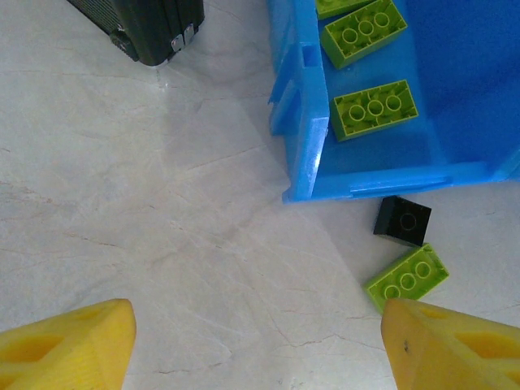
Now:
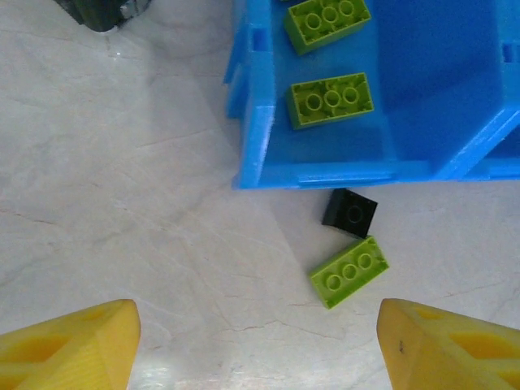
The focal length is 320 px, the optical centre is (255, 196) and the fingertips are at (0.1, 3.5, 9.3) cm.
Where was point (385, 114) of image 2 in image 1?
[430, 119]
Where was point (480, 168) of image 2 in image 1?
out of view
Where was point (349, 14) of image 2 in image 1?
[385, 25]
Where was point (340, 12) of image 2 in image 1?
[375, 24]
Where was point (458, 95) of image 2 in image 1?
[510, 91]
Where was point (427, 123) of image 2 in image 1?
[478, 124]
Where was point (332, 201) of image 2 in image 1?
[382, 210]
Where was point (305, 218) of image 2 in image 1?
[357, 228]
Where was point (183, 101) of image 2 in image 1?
[228, 123]
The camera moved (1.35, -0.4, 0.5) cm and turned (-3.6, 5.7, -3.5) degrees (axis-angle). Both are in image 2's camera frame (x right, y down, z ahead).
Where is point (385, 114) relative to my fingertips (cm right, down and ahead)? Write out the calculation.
In image 1: (430, 119)
Lens distortion: small
With the camera's turn undone = (430, 119) rotated by (3.6, -5.7, 3.5) degrees = (398, 111)
Disparity in x = 398 − 385 = 13 px
Pixels from centre = 398 − 255 = 143 px
Depth = (focal length × move right − pixels from centre × move ahead) / disparity = (320 × 1.35 − 143 × 0.5) / 13 = (432 − 71.5) / 13 = 360.5 / 13 = 27.7 cm
Right of the camera = (x − centre x) × depth / focal length = (385 − 255) × 27.7 / 320 = 11.3 cm
Down from the camera = (y − centre y) × depth / focal length = (114 − 196) × 27.7 / 320 = -7.1 cm
From the fingertips = (right, down, depth) − fingertips = (11.3, -7.1, 27.7) − (0.1, 3.5, 9.3) = (11.2, -10.6, 18.4) cm
Between the fingers? no
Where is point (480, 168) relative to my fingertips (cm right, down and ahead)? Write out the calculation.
In image 1: out of view, so can't triangulate
Depth by eye ≈ 24.2 cm
Right of the camera ≈ 17.3 cm
Down from the camera ≈ -2.1 cm
From the fingertips = (right, down, depth) − fingertips = (17.3, -2.1, 24.2) − (0.1, 3.5, 9.3) = (17.2, -5.6, 14.9) cm
Between the fingers? no
